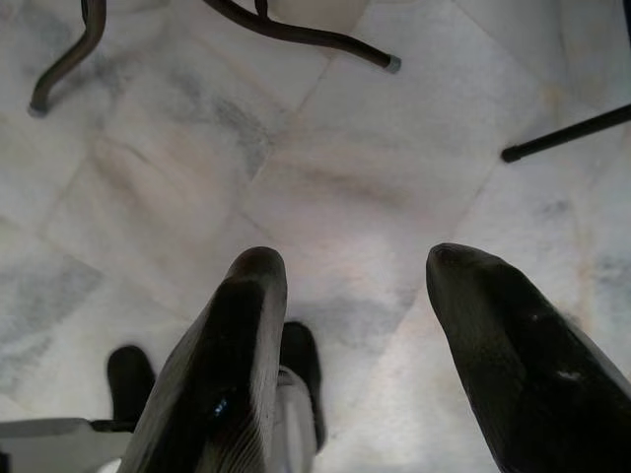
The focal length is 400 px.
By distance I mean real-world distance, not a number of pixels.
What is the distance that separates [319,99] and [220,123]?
0.569ft

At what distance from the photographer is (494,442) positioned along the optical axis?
7.3 cm

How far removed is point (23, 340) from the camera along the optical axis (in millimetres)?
648

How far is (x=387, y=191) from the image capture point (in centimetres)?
64.1

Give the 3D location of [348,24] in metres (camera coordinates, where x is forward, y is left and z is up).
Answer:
(0.674, -0.059, 0.359)

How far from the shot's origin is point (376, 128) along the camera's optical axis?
0.653m

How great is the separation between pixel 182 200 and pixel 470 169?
476 millimetres

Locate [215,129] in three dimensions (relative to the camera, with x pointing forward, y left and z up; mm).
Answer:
(667, 167, 175)

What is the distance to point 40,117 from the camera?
0.691 metres

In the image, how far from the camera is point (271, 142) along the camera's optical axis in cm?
66.0

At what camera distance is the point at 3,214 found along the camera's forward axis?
0.677 meters

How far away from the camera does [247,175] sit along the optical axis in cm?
65.6

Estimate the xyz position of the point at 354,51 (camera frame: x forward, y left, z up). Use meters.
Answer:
(0.598, -0.061, 0.276)

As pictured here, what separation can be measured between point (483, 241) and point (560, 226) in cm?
12.6

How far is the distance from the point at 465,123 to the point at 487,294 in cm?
64.5

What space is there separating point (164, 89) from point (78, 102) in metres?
0.156

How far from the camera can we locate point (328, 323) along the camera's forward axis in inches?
24.60

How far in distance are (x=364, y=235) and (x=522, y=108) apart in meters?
0.336
